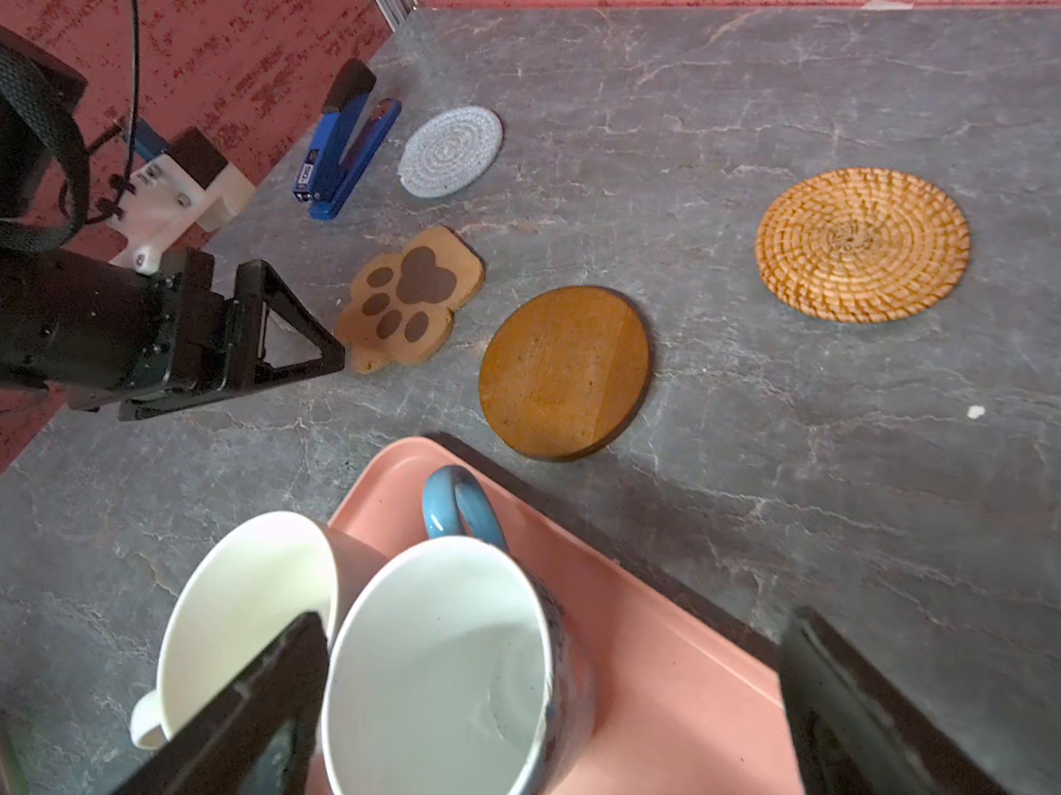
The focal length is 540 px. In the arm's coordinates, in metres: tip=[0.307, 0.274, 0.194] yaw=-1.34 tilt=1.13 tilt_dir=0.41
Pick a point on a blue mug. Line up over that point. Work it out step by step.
Blue mug: pixel (444, 678)
Going straight down, the gripper lands at: (690, 707)
Offset right in the picture ≈ -0.102 m
Offset up in the picture ≈ 0.012 m
Picture right, in the arm's axes = (cos(yaw), sin(yaw)) = (cos(-1.34), sin(-1.34)) = (0.229, -0.973)
Picture up, in the arm's axes = (-sin(yaw), cos(yaw)) = (0.973, 0.229)
Move = offset right × picture right + offset up × picture up = -0.102 × (0.229, -0.973) + 0.012 × (0.973, 0.229) = (-0.012, 0.102) m
Target = tip + move = (0.307, 0.274) + (-0.012, 0.102) = (0.295, 0.376) m
Distance to move = √((-0.012)² + 0.102²) = 0.103 m
Already lined up (within 0.02 m)? 0.103 ≥ 0.02, so no
